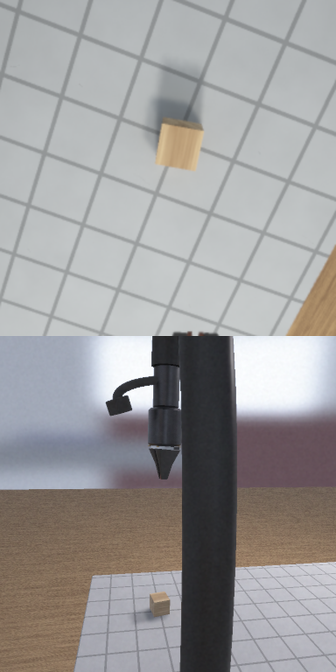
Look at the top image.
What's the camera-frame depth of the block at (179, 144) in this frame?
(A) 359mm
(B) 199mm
A
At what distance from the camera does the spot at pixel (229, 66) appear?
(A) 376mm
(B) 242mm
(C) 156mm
A
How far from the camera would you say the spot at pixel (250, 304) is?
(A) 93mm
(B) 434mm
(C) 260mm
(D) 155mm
B
